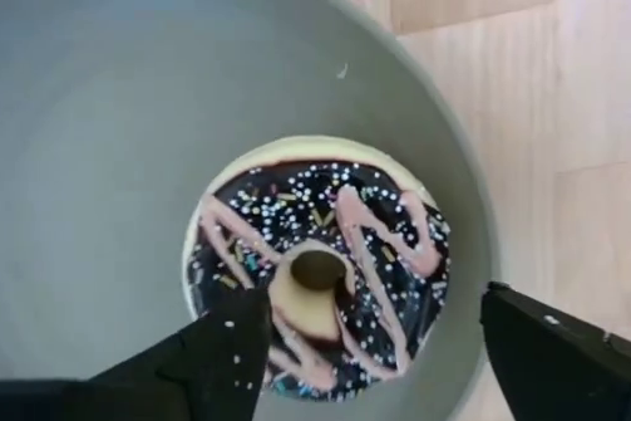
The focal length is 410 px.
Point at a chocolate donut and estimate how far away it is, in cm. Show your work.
Location: (319, 226)
Opposite edges: (229, 168), (412, 358)
Size in pixels = √((412 − 229)² + (358 − 168)²) = 264 px
Actual size ≈ 7.3 cm
Distance = focal length × actual size / size in pixels = 410 × 7.3 / 264 = 11.3 cm
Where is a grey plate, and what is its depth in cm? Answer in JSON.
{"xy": [104, 96], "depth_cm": 12.6}
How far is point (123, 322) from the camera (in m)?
0.15
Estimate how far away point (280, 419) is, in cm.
15.6
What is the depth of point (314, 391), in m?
0.12
